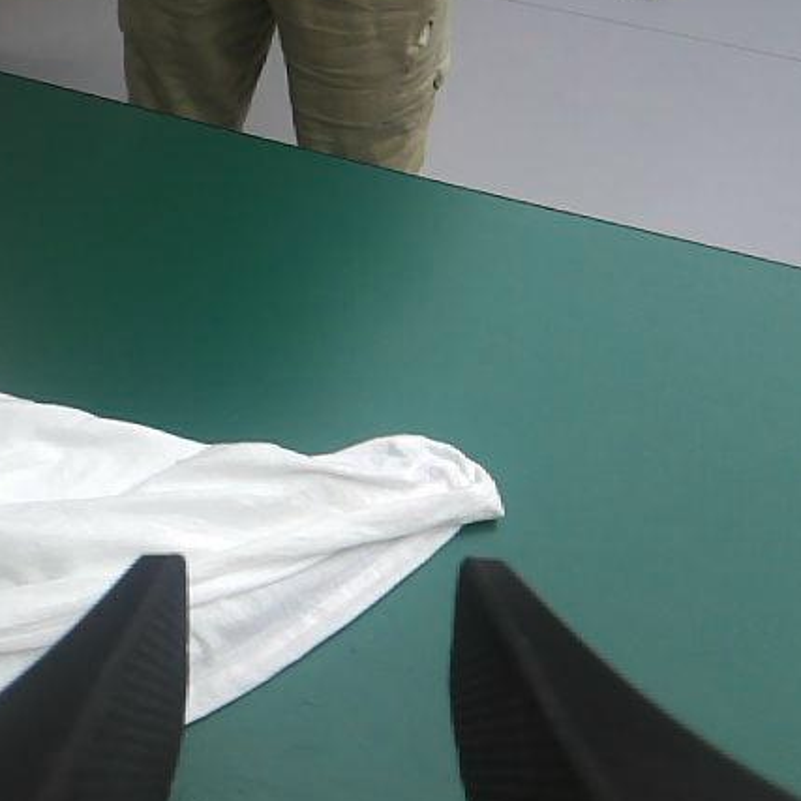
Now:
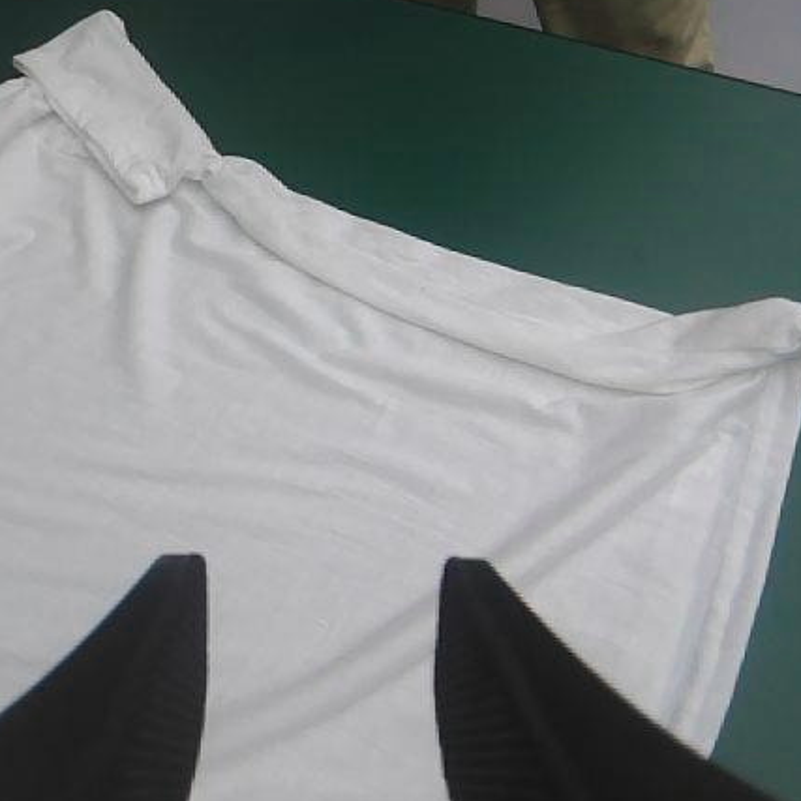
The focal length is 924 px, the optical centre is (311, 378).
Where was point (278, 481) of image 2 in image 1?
[57, 494]
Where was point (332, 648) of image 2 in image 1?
hidden
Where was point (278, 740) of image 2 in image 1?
hidden
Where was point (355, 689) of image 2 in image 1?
hidden
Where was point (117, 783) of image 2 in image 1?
on the gripper
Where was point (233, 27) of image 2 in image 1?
out of view
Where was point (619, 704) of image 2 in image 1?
on the gripper
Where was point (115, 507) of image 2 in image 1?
out of view
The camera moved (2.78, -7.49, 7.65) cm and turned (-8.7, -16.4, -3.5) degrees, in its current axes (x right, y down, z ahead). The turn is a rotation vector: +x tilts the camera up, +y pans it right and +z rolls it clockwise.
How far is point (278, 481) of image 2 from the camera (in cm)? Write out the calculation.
Same point in image 1: (57, 494)
Lens distortion: small
With the camera's turn undone = (57, 494) rotated by (8.7, 16.4, 3.5) degrees = (327, 343)
Parallax in y = 343 − 481 = -138 px
Pixels from centre = 343 − 378 = -35 px
Depth = (focal length × move down − pixels from centre × move ahead) ÷ parallax = (924 × (-7.49) − (-35) × 7.65) ÷ (-138) = (-6920.76 − (-267.75)) ÷ (-138) = -6653.01 ÷ (-138) = 48.2 cm
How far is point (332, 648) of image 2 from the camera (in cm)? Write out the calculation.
Same point in image 1: hidden, so can't triangulate
Depth by eye ≈ 44.2 cm
